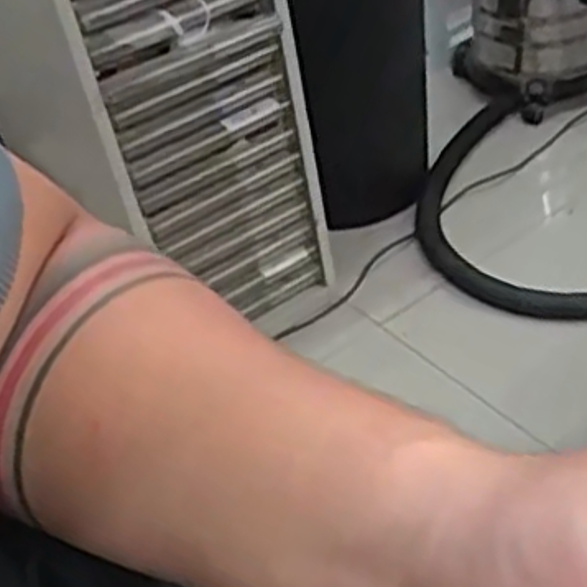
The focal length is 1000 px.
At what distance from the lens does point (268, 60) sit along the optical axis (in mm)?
1307

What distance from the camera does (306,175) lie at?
141.6cm

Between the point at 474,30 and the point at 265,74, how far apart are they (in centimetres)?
80.0

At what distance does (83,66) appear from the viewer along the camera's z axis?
1.159 metres

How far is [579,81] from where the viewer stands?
1.828 m

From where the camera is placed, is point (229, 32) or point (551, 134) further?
point (551, 134)

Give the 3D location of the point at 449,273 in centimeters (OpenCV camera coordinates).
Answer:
(25.0, -3.2, 158.9)

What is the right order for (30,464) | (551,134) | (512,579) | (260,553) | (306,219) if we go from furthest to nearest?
1. (551,134)
2. (306,219)
3. (30,464)
4. (260,553)
5. (512,579)

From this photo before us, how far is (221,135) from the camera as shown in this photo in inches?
52.36

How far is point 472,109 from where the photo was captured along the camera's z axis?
6.471 feet

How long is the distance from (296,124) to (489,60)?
708 millimetres

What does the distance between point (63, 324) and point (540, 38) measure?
5.140 feet

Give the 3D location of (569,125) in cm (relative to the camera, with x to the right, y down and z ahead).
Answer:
(52.1, -31.8, 186.6)

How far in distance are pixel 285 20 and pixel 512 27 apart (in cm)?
67.7

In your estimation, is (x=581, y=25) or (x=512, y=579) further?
(x=581, y=25)

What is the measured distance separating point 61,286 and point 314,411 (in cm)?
12.6

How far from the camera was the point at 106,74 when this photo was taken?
1232 millimetres

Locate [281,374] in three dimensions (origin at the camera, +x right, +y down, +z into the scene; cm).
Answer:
(-0.3, 2.4, 30.3)

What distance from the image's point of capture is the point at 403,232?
5.380ft

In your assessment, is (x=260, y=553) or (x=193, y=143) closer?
(x=260, y=553)

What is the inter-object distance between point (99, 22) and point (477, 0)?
3.303 feet

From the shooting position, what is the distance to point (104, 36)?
46.79 inches

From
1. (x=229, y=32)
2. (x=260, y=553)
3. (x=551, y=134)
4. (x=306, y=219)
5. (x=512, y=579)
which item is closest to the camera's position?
(x=512, y=579)
